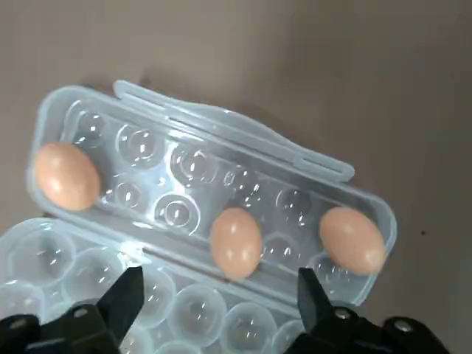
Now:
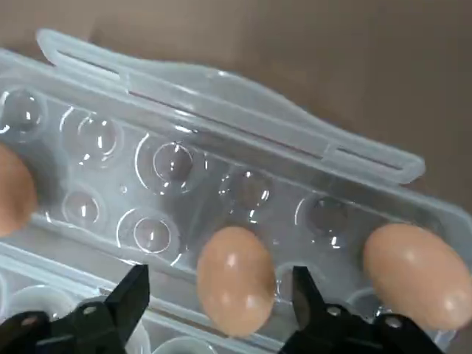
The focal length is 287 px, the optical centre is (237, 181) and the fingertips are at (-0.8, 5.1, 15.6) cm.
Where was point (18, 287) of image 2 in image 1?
[84, 248]
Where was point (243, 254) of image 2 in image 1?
[241, 227]
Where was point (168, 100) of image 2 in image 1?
[194, 124]
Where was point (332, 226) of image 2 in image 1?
[300, 209]
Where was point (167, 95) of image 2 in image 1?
[194, 121]
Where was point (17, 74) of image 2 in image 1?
[90, 102]
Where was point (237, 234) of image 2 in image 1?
[237, 213]
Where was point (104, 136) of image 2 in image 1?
[146, 145]
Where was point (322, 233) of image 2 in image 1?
[293, 213]
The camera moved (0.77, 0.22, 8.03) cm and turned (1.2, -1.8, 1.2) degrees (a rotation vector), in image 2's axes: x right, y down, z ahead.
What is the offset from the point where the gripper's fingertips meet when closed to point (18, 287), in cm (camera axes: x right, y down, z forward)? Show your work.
Same point in image 1: (84, 248)
Lens distortion: small
Without the rotation = (84, 248) rotated by (-1.2, 1.8, -1.2) degrees = (96, 256)
Parallax in x = 96 - 18 = 78 px
Pixels from centre = 96 - 237 = -141 px
Depth = (focal length * move right - pixels from centre * move ahead) / parallax = (287 * 0.77 - (-141) * 8.03) / 78 = (220.99 - (-1132.23)) / 78 = 1353.22 / 78 = 17.3 cm
Right of the camera = (x - centre x) * depth / focal length = (18 - 237) * 17.3 / 287 = -13.2 cm
Down from the camera = (y - centre y) * depth / focal length = (287 - 181) * 17.3 / 287 = 6.4 cm
From the fingertips = (right, down, depth) - fingertips = (-13.2, 6.4, 17.3) - (-0.8, 5.1, 15.6) = (-12.4, 1.3, 1.7) cm
Would closing now pinch that exact spot? no
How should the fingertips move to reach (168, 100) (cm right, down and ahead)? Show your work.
Same point in image 1: (194, 124)
Lens distortion: small
Without the rotation = (194, 124) rotated by (-1.2, 1.8, -1.2) degrees = (202, 131)
Parallax in x = 202 - 168 = 34 px
Pixels from centre = 202 - 237 = -35 px
Depth = (focal length * move right - pixels from centre * move ahead) / parallax = (287 * 0.77 - (-35) * 8.03) / 34 = (220.99 - (-281.05)) / 34 = 502.04 / 34 = 14.8 cm
Right of the camera = (x - centre x) * depth / focal length = (168 - 237) * 14.8 / 287 = -3.6 cm
Down from the camera = (y - centre y) * depth / focal length = (100 - 181) * 14.8 / 287 = -4.2 cm
From the fingertips = (right, down, depth) - fingertips = (-3.6, -4.2, 14.8) - (-0.8, 5.1, 15.6) = (-2.8, -9.3, -0.8) cm
Would closing now pinch that exact spot? no
